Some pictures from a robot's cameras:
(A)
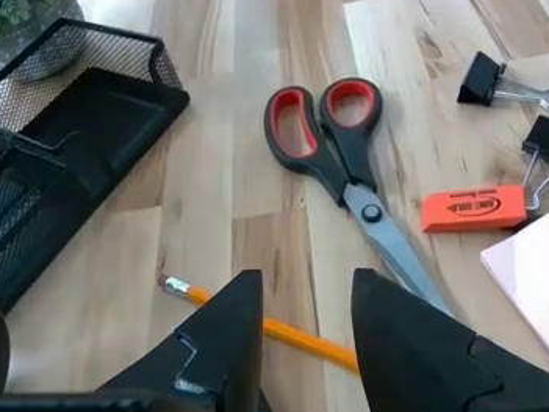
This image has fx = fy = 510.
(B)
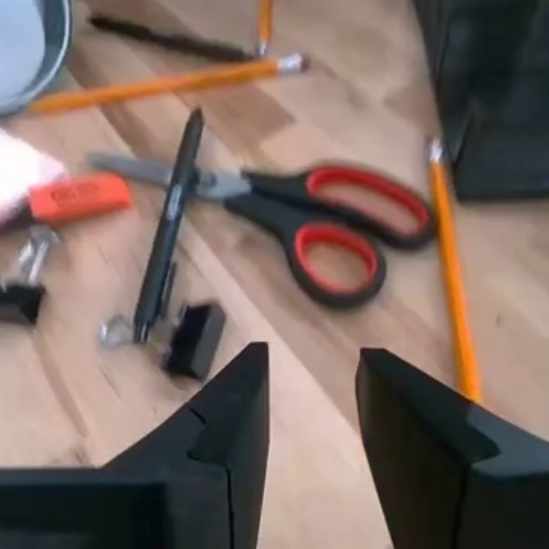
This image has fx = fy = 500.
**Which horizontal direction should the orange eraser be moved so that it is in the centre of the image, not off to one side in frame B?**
right

